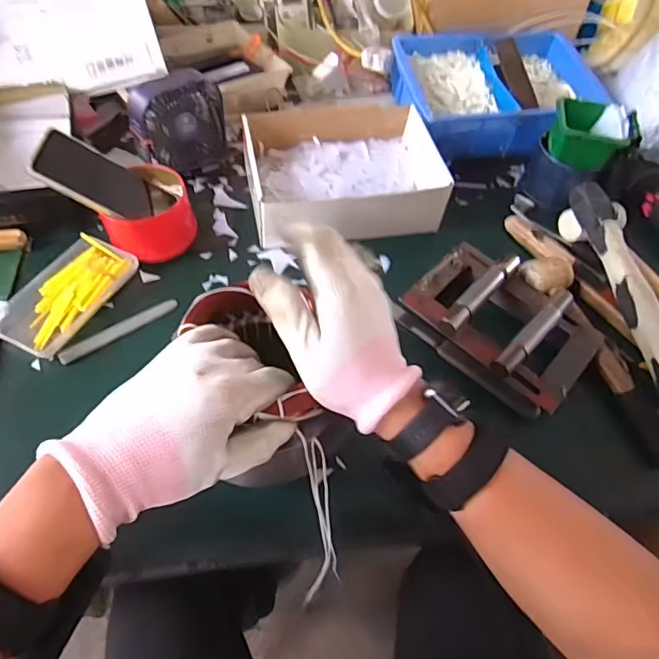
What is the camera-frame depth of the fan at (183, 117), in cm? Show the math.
Opposite edges: (187, 68), (187, 178)
Actual size across the line of sight ~ 14.6 cm
Apparent size = 178 - 68 = 110 px
Focal length ~ 500 px
Depth = focal length * actual size / apparent size = 500 * 14.6 / 110 = 66.4 cm
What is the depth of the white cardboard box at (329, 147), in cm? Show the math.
Opposite edges: (246, 175), (452, 175)
Actual size across the line of sight ~ 27.3 cm
Apparent size = 452 - 246 = 206 px
Depth = focal length * actual size / apparent size = 500 * 27.3 / 206 = 66.3 cm
